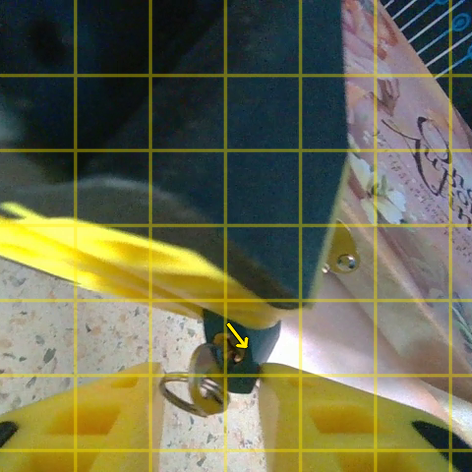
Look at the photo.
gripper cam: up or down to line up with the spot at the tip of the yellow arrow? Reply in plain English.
The gripper, to aim squarely at the spot at the tip of the yellow arrow, must move in the image up.
